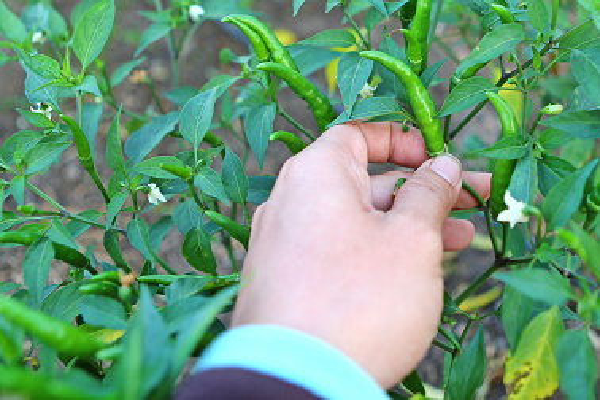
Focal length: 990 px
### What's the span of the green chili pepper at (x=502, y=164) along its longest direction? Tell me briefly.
The longest visible dimension of the green chili pepper at (x=502, y=164) is 2.3 in.

